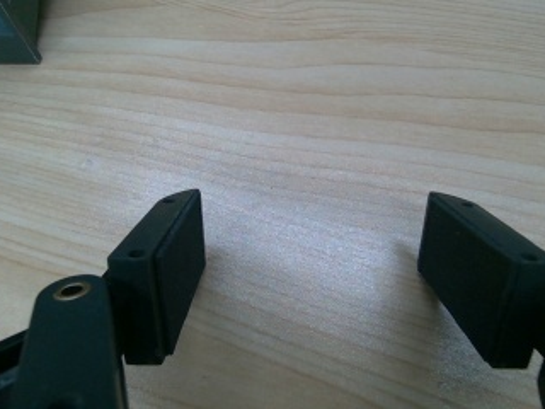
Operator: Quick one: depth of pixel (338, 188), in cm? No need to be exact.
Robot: Around 12 centimeters.
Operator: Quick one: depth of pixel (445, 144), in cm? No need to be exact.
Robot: Around 13 centimeters.
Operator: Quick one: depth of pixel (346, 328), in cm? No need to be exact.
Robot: Around 10 centimeters.
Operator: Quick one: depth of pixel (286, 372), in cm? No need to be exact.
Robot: Around 10 centimeters.
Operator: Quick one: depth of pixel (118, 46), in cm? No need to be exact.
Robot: Around 15 centimeters.
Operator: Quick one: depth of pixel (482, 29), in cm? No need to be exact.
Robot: Around 16 centimeters.
